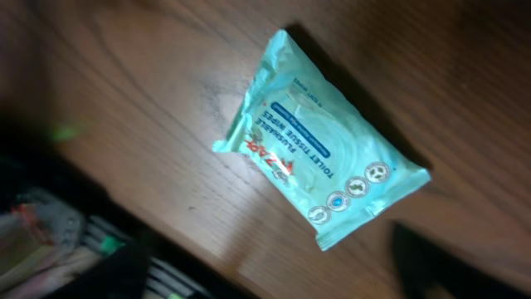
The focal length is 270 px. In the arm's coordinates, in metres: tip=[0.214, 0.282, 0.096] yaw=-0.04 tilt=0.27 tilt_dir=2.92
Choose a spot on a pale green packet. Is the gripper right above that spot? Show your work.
Pale green packet: at (338, 170)
Spot straight below the gripper: (298, 159)
Offset right in the picture ≈ 0.024 m
Offset up in the picture ≈ -0.007 m
Picture right, in the arm's axes = (cos(yaw), sin(yaw)) = (cos(-0.04), sin(-0.04)) = (0.999, -0.040)
Picture up, in the arm's axes = (-sin(yaw), cos(yaw)) = (0.040, 0.999)
Move = offset right · picture right + offset up · picture up = 0.024 · (0.999, -0.040) + (-0.007) · (0.040, 0.999) = (0.024, -0.008) m
Goal = tip + move = (0.214, 0.282) + (0.024, -0.008) = (0.238, 0.274) m
Length of the move = √(0.024² + (-0.008)²) = 0.025 m
Lined up (within 0.02 m)? 0.025 ≥ 0.02, so no
